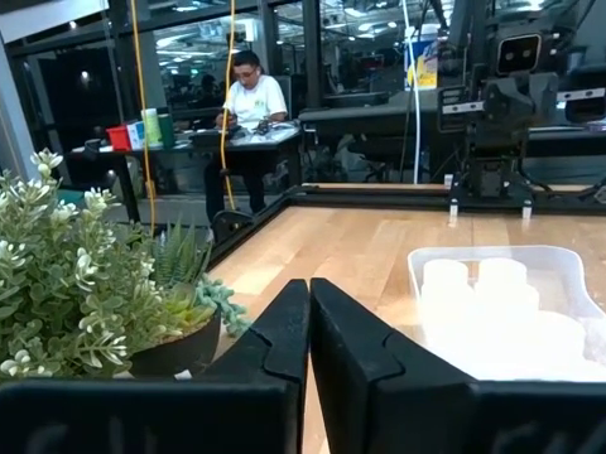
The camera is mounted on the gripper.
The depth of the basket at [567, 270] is 367 mm.
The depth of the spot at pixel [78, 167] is 3759 mm.
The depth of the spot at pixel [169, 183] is 3843 mm.
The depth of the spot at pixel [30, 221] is 178 mm.
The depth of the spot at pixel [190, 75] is 3502 mm.
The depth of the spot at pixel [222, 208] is 2422 mm.
